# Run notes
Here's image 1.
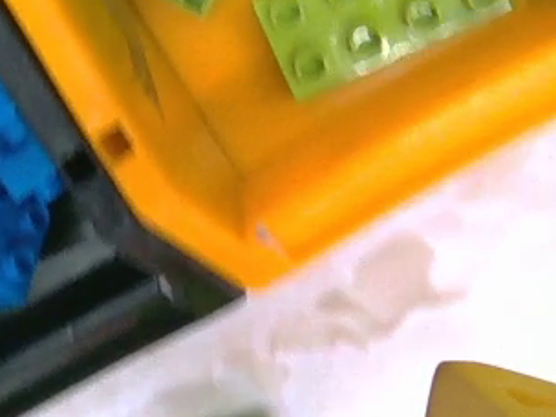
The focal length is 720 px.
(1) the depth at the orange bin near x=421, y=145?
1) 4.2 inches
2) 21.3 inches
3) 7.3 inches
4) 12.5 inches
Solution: 3)
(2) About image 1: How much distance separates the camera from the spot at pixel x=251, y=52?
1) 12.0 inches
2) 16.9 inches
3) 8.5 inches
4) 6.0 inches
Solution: 3)
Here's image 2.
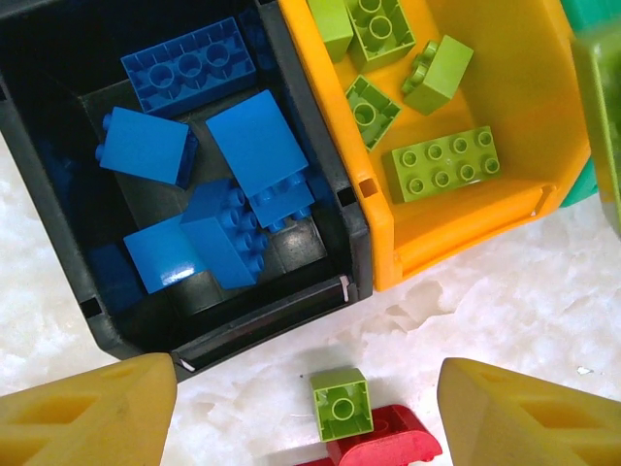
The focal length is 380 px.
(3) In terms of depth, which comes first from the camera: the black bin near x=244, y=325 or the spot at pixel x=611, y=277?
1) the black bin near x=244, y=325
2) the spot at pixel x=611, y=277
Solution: 1)
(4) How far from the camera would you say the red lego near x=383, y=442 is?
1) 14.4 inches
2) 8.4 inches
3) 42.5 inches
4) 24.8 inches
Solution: 2)
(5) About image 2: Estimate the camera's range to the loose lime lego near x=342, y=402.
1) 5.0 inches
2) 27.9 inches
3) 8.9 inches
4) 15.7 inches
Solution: 3)
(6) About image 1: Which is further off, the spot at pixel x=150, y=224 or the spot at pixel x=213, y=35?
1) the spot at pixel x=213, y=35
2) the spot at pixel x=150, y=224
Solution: 1)
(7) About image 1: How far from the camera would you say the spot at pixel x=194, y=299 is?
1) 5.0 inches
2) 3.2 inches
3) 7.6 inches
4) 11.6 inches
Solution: 3)
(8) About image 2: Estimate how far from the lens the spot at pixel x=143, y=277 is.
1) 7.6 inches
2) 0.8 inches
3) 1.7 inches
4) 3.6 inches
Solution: 1)
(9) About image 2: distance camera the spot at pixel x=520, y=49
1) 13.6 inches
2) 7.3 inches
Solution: 2)
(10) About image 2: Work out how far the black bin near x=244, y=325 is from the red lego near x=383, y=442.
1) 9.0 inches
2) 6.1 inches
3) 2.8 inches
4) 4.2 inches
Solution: 4)
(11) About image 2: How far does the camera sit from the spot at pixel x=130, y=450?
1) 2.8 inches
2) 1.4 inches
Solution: 1)
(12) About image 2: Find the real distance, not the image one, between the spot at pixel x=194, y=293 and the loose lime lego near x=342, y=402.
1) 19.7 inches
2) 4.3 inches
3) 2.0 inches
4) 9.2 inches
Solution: 2)
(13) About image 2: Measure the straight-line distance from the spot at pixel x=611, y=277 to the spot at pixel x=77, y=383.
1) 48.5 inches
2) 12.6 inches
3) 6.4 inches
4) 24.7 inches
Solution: 2)
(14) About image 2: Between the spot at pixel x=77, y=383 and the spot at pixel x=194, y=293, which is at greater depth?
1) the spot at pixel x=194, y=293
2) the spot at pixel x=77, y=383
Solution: 1)
